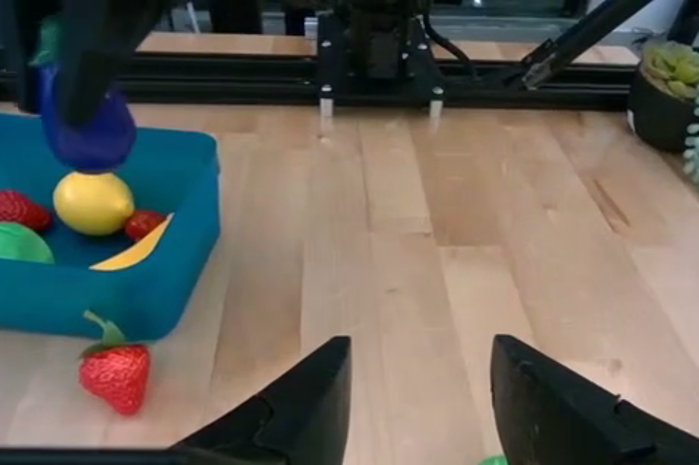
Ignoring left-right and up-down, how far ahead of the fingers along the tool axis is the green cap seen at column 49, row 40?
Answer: The fingertips would come level with the green cap seen at column 49, row 40 after a forward move of 0.114 m.
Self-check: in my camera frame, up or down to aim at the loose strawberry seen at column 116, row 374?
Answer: In image space, the end effector points at the loose strawberry seen at column 116, row 374 after moving down.
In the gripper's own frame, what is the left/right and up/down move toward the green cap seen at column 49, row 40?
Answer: The in-plane displacement from the gripper axis to the green cap seen at column 49, row 40 amounts to 0.142 m left and 0.077 m up.
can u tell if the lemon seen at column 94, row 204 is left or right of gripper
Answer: In the photo, the lemon seen at column 94, row 204 is found to the left of the gripper.
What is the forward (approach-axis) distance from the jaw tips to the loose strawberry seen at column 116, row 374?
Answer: Only counting the approach direction, the loose strawberry seen at column 116, row 374 is forward of the fingertip plane by 0.101 m.
